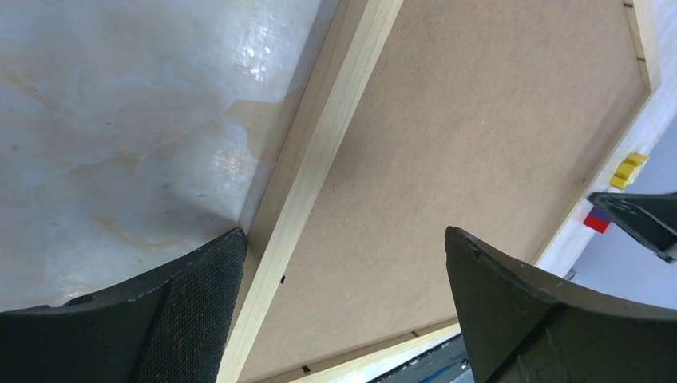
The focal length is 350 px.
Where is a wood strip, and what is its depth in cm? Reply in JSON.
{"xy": [360, 27], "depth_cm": 12.4}
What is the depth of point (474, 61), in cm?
18.6
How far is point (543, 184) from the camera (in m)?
0.351
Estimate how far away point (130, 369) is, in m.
0.069
